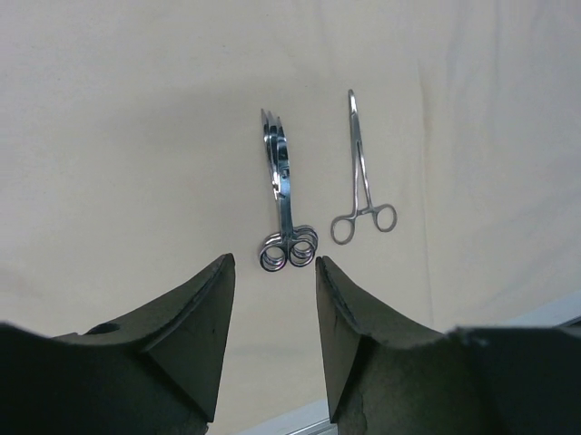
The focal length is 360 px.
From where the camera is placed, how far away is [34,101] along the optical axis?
0.797 ft

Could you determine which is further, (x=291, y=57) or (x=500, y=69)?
(x=500, y=69)

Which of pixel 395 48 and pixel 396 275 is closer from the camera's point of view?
pixel 395 48

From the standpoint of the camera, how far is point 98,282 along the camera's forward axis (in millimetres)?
290

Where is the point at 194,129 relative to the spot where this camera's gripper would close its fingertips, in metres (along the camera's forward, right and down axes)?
(0.128, -0.068, -0.089)

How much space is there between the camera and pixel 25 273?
27.2cm

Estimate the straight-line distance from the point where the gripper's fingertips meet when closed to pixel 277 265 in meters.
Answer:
0.183

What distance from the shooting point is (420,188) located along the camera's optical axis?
1.158 ft

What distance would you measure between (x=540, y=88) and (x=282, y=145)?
0.279m

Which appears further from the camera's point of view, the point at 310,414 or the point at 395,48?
the point at 310,414

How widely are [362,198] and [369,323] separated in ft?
0.882

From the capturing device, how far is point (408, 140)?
0.333m

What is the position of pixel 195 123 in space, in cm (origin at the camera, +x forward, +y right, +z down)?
(27.7, -7.2, -7.6)

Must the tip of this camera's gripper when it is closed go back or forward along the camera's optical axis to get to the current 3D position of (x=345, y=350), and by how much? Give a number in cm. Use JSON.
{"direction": "back", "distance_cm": 7.3}

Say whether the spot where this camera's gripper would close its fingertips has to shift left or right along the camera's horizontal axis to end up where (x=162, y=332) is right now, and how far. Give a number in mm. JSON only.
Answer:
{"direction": "left", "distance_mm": 20}

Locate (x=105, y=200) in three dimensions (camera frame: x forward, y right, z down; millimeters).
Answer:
(274, -141, -16)

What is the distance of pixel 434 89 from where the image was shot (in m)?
0.326

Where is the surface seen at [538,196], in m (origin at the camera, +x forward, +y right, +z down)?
(0.402, 0.285, -0.029)

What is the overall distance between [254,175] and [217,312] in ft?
0.661

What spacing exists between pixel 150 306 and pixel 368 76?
28.0 centimetres

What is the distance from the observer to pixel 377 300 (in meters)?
0.095

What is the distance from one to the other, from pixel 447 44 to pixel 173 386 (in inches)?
13.87

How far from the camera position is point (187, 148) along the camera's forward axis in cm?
28.0

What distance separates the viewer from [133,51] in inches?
9.87

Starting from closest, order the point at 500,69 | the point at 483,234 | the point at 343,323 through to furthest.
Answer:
1. the point at 343,323
2. the point at 500,69
3. the point at 483,234

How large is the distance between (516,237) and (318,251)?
0.246m

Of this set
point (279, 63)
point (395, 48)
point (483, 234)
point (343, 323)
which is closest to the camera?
point (343, 323)
